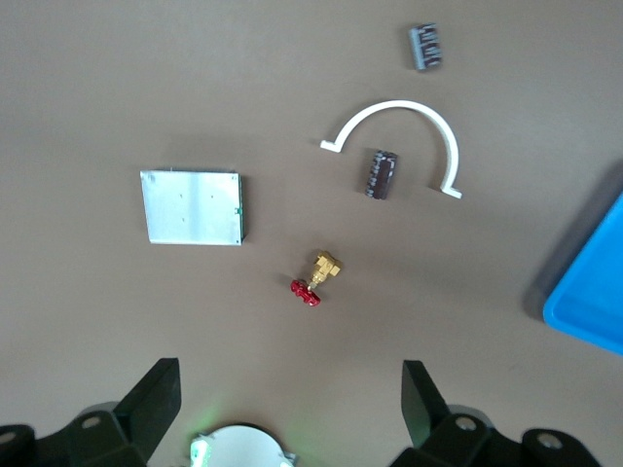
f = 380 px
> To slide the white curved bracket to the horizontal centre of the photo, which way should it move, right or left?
left
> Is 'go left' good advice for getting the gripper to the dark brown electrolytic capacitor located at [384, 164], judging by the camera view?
no
